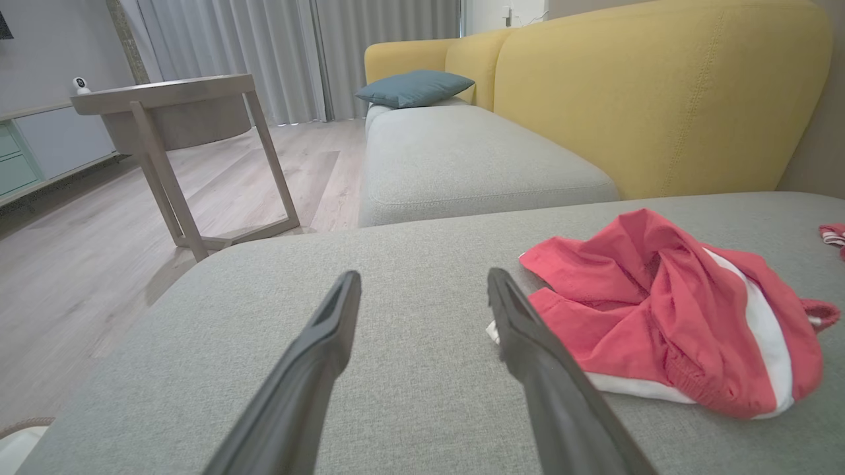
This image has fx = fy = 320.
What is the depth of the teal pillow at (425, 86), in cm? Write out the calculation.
Physical size ≈ 55.1 cm
Edge pixels: (366, 100), (466, 78)
Size in pixels = √((466 − 366)² + (100 − 78)²) = 102 px
Depth = focal length × physical size / size in pixels = 320 × 55.1 / 102 = 172.9 cm
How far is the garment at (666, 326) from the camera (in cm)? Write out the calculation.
Physical size ≈ 11.7 cm
Edge pixels: (638, 395), (702, 243)
Size in pixels = √((702 − 638)² + (395 − 243)²) = 165 px
Depth = focal length × physical size / size in pixels = 320 × 11.7 / 165 = 22.7 cm
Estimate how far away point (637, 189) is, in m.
0.688
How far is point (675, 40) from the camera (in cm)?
56.4
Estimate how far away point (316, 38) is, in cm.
313.7
